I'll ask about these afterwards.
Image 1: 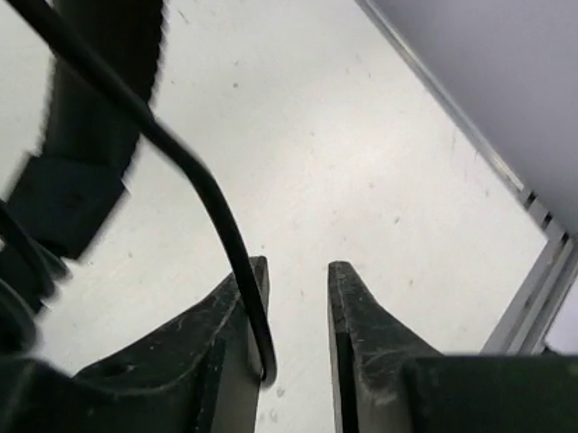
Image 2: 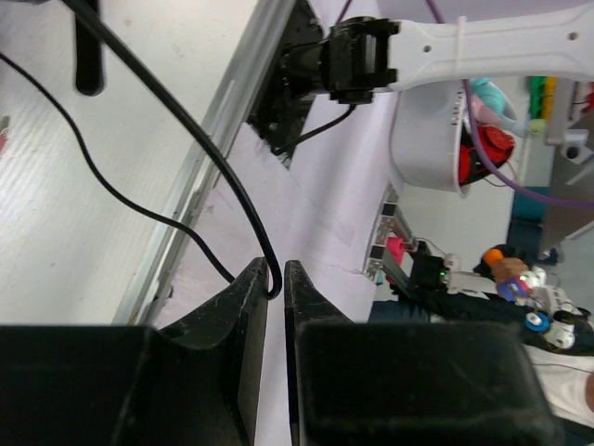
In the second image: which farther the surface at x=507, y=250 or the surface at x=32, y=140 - the surface at x=507, y=250
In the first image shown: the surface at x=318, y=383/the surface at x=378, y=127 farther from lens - the surface at x=378, y=127
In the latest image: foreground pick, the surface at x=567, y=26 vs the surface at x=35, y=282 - the surface at x=35, y=282
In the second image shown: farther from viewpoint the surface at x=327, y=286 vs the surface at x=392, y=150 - the surface at x=392, y=150
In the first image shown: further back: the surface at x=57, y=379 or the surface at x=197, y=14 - the surface at x=197, y=14
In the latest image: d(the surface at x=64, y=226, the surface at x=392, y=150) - 714 millimetres
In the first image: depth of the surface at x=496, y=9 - 533 millimetres
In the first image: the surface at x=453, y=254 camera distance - 482 millimetres
